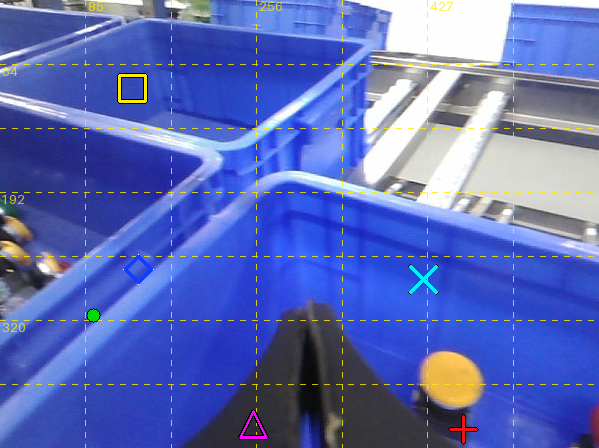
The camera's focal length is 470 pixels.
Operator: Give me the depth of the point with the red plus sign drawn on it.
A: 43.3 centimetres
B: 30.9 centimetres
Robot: B
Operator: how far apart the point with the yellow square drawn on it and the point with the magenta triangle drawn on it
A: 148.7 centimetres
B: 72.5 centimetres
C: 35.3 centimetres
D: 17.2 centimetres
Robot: B
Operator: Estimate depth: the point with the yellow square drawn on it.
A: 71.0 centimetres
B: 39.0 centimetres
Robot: A
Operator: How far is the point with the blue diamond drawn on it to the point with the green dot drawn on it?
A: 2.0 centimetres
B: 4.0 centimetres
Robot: B
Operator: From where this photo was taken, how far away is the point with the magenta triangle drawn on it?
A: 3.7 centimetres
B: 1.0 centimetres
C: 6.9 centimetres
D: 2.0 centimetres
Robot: C
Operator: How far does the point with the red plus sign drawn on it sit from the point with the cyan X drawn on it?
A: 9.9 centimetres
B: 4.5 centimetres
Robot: A
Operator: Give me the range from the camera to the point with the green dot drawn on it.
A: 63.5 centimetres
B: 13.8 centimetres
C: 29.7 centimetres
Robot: C
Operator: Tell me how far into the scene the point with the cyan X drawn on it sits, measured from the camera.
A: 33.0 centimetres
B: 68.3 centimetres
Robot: A
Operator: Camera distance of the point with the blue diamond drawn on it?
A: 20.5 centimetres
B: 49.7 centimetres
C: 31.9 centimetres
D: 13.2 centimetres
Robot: C
